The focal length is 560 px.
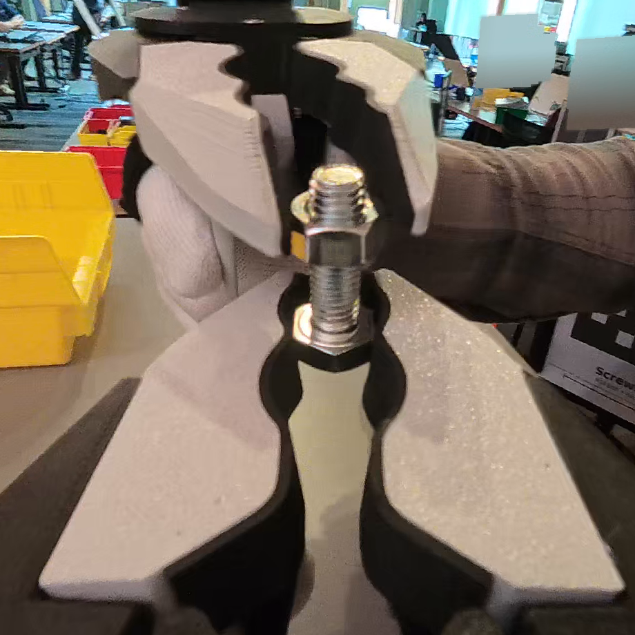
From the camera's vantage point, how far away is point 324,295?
0.100 meters

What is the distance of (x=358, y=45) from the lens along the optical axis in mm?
163

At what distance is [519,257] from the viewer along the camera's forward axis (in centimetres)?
31.6

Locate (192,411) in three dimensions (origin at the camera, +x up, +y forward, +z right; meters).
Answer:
(-0.015, 0.087, -0.019)

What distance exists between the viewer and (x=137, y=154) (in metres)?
0.163

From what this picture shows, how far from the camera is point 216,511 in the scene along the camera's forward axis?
0.233 ft

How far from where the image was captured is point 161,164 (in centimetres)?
11.9

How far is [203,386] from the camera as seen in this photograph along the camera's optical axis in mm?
92

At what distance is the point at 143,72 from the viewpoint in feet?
0.432

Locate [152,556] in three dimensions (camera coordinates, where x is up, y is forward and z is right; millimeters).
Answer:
(-28, 66, -19)

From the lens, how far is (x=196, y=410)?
87 millimetres
